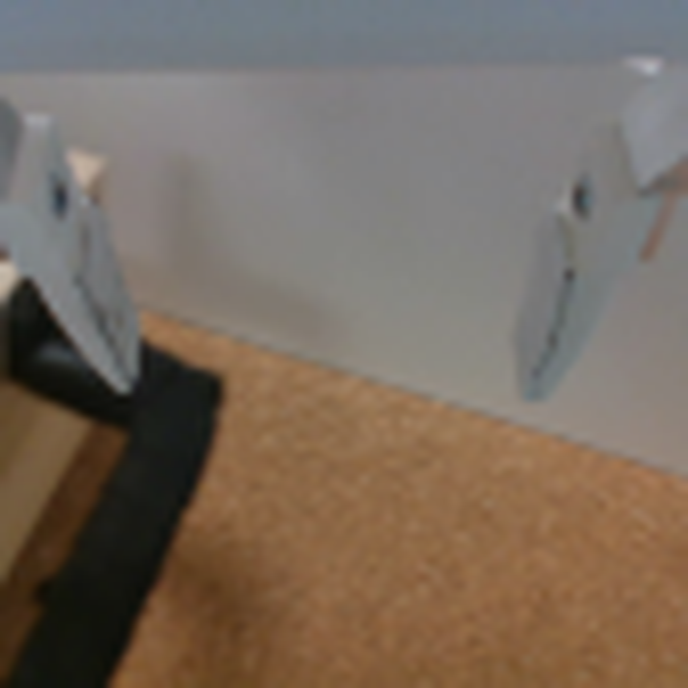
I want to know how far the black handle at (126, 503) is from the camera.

26.9 centimetres.

